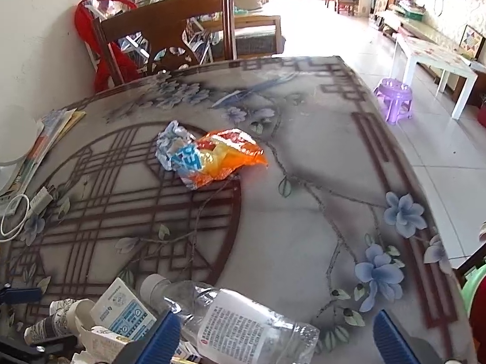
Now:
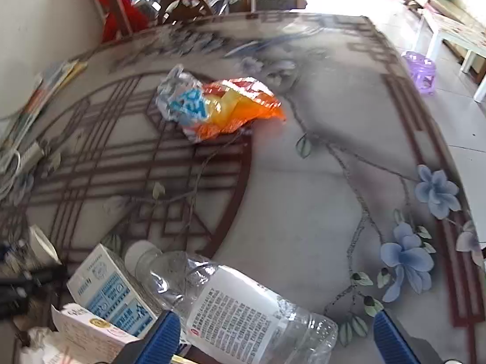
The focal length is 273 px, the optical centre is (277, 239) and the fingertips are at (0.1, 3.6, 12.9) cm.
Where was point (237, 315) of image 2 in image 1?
[237, 325]
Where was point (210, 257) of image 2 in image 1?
[212, 284]
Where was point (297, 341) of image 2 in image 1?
[285, 342]
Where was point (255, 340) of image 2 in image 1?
[252, 343]
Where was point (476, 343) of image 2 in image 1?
[451, 340]
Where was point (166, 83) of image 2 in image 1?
[164, 137]
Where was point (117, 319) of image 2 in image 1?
[137, 338]
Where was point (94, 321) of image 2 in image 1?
[119, 338]
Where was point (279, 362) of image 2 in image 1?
[273, 360]
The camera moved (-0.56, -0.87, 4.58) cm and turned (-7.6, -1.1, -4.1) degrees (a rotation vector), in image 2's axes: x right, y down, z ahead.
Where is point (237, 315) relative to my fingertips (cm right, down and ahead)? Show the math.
In image 1: (237, 325)
Lens distortion: small
With the camera's turn undone = (237, 325) rotated by (7.6, 1.1, 4.1) degrees = (239, 284)
Disparity in y = 284 - 315 = -31 px
Pixels from centre = 284 - 239 = 45 px
Depth = (focal length * move down - pixels from centre * move ahead) / disparity = (273 * (-0.87) - 45 * 4.58) / (-31) = (-237.51 - 206.1) / (-31) = -443.61 / (-31) = 14.3 cm
Right of the camera: about -2.2 cm
Down from the camera: about 4.2 cm
From the fingertips = (right, down, depth) - fingertips = (-2.2, 4.2, 14.3) - (0.1, 3.6, 12.9) = (-2.3, 0.6, 1.4) cm
Would the fingertips close on that exact spot? maybe
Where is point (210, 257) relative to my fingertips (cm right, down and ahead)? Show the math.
In image 1: (212, 284)
Lens distortion: too large to triangulate
Depth: about 22.3 cm
Right of the camera = (x - centre x) * depth / focal length = (210 - 277) * 22.3 / 273 = -5.5 cm
Down from the camera = (y - centre y) * depth / focal length = (257 - 239) * 22.3 / 273 = 1.5 cm
From the fingertips = (right, down, depth) - fingertips = (-5.5, 1.5, 22.3) - (0.1, 3.6, 12.9) = (-5.6, -2.1, 9.4) cm
Would the fingertips close on that exact spot? no
